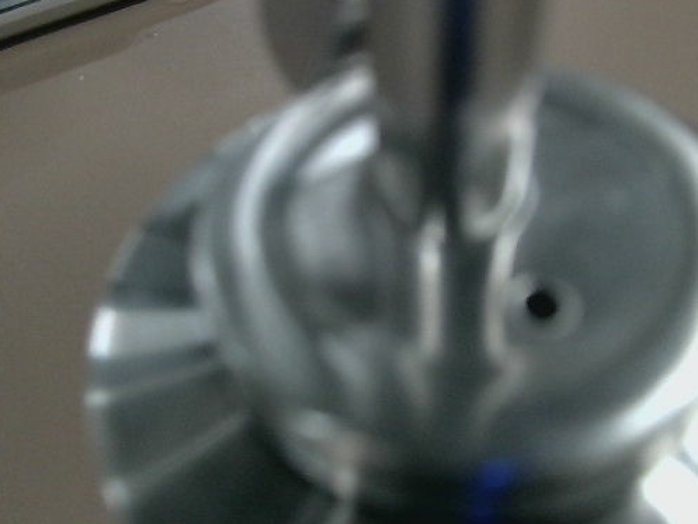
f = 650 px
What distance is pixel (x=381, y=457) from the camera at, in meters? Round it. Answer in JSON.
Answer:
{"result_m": 0.12}
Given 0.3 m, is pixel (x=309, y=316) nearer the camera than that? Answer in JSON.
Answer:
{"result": true}
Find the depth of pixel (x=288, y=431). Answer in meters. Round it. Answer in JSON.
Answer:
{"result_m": 0.13}
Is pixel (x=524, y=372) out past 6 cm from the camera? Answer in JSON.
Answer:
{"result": true}
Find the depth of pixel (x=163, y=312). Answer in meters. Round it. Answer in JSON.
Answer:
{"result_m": 0.19}
